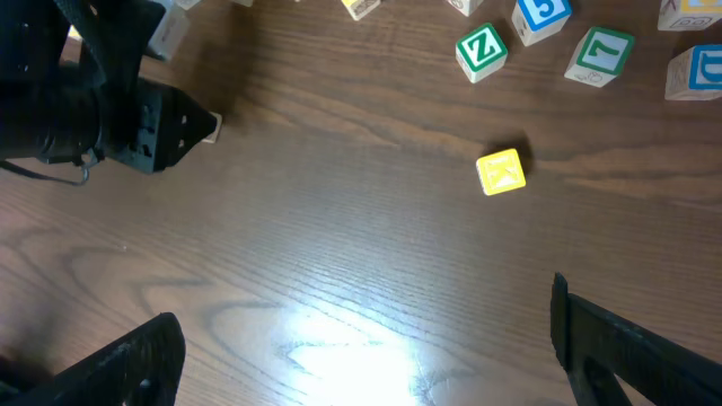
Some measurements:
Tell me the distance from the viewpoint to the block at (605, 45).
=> Around 0.261 metres
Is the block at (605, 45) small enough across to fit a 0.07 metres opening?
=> Yes
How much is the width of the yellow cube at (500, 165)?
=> Around 0.032 metres
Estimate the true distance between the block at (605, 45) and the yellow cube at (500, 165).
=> Around 0.110 metres
